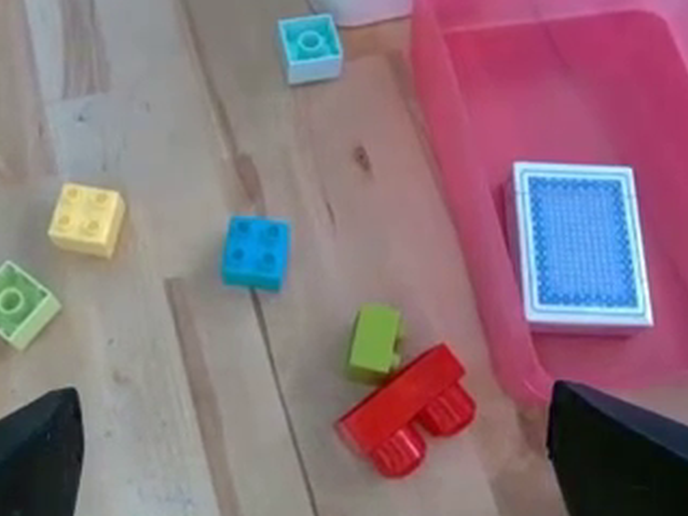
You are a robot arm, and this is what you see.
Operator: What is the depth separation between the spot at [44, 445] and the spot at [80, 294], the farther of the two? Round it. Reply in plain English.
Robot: Just about 0.28 m.
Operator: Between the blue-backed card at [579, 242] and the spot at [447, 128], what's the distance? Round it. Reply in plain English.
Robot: Close to 0.09 m.
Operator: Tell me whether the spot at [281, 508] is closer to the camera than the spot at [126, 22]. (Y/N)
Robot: Y
